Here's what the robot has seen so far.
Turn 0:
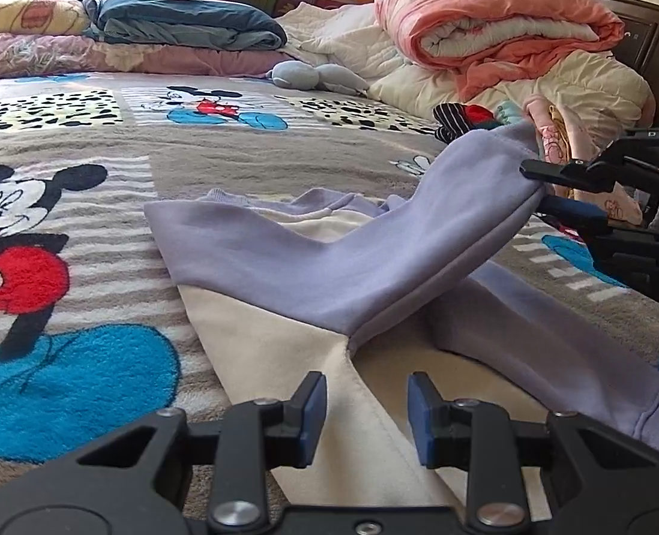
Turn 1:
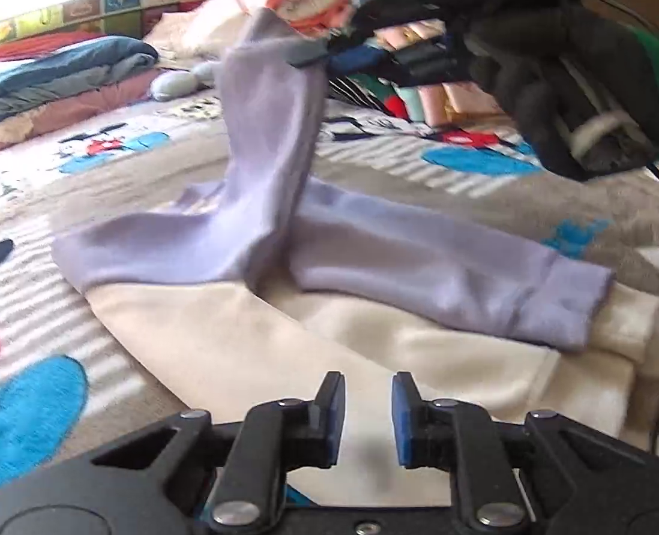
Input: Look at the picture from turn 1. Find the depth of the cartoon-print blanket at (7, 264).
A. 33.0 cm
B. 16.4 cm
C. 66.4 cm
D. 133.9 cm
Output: A
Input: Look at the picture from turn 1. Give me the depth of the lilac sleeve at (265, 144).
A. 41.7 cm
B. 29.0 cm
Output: B
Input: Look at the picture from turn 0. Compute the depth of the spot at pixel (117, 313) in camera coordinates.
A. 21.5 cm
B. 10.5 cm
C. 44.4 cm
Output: A
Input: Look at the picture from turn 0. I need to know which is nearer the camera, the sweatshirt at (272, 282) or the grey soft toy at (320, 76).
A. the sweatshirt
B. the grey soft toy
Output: A
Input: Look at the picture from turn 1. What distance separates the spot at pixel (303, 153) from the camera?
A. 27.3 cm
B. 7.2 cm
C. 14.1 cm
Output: A
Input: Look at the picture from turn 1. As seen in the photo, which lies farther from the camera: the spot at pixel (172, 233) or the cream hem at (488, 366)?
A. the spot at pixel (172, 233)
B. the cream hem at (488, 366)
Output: A
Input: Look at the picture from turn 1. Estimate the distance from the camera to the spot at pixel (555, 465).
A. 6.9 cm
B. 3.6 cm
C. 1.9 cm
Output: A
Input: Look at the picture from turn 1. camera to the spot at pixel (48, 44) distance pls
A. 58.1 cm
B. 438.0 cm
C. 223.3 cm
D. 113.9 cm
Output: D
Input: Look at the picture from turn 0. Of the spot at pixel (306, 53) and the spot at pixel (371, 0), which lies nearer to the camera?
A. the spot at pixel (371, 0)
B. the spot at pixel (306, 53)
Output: B
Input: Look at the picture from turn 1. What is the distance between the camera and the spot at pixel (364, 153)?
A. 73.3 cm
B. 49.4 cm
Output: B
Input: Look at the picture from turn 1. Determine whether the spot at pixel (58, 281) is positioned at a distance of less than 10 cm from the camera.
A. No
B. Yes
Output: A
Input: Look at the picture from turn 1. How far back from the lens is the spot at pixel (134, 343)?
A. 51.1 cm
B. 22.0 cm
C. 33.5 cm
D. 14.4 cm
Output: B
